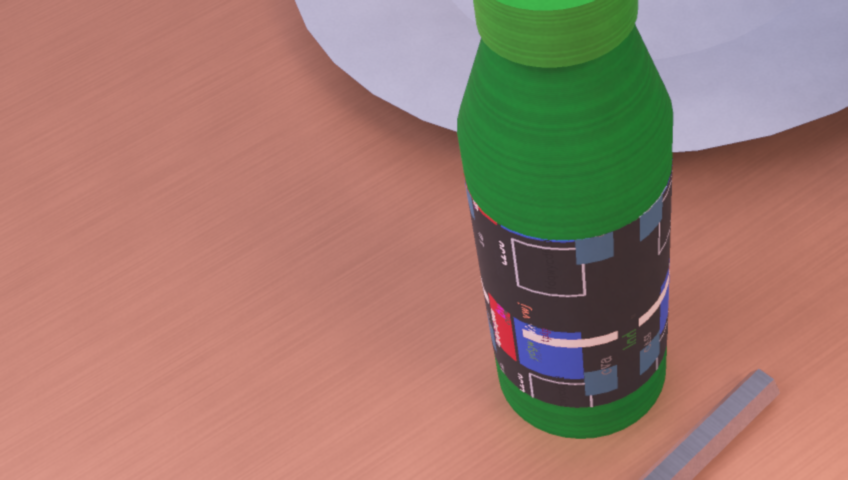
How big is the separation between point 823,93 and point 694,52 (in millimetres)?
47

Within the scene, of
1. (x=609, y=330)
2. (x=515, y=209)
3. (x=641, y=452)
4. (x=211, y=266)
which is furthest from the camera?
(x=211, y=266)

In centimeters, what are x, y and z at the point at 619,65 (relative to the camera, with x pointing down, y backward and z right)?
(-3.2, -21.9, 3.6)

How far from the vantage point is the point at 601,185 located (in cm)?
22.8

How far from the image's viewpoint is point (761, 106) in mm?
344

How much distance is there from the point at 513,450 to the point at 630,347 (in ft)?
0.151

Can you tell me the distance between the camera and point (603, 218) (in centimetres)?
23.5

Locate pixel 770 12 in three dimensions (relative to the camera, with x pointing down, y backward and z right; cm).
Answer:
(-7.3, -38.2, 11.1)

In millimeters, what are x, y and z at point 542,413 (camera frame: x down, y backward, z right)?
(43, -295, 29)

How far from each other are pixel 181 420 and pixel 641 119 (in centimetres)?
15.7

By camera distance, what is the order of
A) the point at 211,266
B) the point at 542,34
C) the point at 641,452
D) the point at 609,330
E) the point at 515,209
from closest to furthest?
the point at 542,34 → the point at 515,209 → the point at 609,330 → the point at 641,452 → the point at 211,266

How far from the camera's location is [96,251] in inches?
14.27

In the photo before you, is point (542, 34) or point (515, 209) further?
point (515, 209)

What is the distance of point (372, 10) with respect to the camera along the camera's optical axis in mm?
399

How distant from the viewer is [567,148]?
8.80 inches

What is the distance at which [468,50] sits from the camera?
1.257 ft

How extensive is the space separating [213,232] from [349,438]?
8.7 centimetres

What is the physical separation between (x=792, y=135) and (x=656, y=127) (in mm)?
138

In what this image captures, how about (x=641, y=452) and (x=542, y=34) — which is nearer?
(x=542, y=34)

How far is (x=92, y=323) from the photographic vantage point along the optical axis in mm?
345

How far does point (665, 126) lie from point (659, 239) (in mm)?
30

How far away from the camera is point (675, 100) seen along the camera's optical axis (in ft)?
1.158
